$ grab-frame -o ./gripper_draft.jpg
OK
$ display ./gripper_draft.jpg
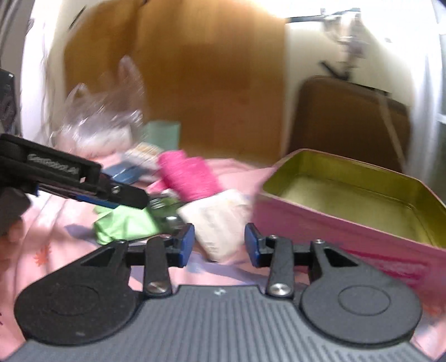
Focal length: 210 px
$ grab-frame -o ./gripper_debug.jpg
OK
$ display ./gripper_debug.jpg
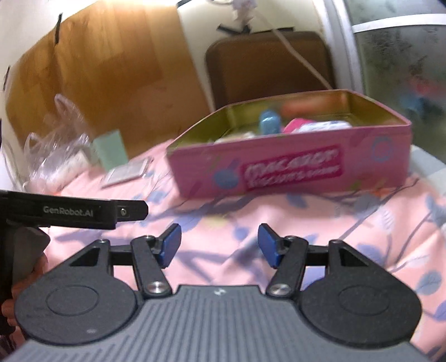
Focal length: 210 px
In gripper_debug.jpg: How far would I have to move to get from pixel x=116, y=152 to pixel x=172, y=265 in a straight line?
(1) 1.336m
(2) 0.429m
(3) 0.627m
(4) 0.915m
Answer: 2
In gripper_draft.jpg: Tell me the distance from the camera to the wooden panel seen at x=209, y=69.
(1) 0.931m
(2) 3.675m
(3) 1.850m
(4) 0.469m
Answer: 4
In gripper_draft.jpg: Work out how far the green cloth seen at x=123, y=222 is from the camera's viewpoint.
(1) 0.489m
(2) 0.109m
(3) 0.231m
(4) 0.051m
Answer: 3
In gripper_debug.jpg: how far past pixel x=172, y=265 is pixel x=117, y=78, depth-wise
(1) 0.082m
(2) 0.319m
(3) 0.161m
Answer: 2
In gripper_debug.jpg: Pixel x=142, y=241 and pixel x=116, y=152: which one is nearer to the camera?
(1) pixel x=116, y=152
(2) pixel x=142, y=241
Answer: 2
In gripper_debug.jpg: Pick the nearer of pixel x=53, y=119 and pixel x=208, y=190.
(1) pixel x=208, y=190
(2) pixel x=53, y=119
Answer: 1
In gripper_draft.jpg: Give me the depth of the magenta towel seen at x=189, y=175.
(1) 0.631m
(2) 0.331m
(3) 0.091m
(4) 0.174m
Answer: 2
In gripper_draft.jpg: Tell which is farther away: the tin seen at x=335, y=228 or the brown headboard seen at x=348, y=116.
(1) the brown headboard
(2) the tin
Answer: 1
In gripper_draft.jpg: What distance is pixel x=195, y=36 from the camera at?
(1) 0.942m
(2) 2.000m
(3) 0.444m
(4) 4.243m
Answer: 3
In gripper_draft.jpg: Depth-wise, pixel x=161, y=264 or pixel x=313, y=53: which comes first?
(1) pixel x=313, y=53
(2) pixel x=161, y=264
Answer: 2
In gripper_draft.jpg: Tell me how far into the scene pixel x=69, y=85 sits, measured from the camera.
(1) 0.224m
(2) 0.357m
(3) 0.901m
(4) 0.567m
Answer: 4
